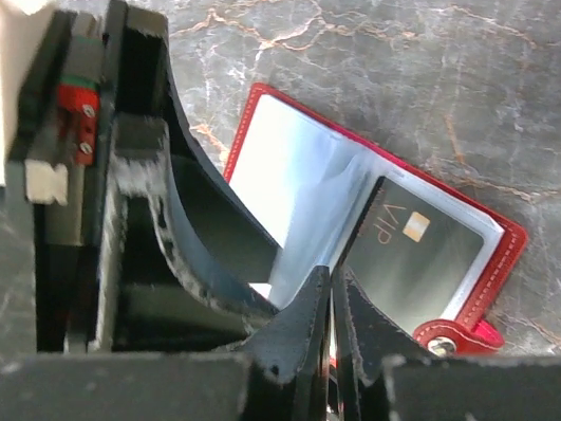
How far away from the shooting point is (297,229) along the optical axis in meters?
0.24

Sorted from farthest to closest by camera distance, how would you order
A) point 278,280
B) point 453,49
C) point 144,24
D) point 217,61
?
point 217,61, point 278,280, point 453,49, point 144,24

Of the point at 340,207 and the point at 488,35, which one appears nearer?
the point at 488,35

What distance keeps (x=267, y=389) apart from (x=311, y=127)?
198 millimetres

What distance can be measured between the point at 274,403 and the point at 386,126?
177mm

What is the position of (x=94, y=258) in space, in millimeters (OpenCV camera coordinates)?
(-46, 12, 119)

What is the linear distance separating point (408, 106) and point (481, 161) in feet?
0.13

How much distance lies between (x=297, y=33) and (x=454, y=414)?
0.752ft

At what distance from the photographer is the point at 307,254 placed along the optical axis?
23.4 cm

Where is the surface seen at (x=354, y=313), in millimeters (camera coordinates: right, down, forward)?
(16, 23, 99)

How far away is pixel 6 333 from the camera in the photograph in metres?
0.12

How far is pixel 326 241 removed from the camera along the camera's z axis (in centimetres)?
22.7

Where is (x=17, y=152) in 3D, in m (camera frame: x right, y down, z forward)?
(-0.051, -0.011, 0.095)

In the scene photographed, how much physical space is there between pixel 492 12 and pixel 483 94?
0.03 meters

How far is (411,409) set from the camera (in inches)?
1.18

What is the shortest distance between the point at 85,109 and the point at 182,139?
5.4 centimetres

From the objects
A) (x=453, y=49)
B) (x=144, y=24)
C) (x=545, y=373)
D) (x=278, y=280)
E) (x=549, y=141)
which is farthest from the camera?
(x=278, y=280)

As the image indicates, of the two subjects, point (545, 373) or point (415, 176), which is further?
point (415, 176)

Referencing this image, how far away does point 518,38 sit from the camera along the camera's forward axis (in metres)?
0.17

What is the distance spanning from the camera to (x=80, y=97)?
10.5 centimetres

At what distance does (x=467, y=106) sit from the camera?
0.18 meters

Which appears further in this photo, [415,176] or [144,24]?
[415,176]

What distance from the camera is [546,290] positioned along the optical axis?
0.16m
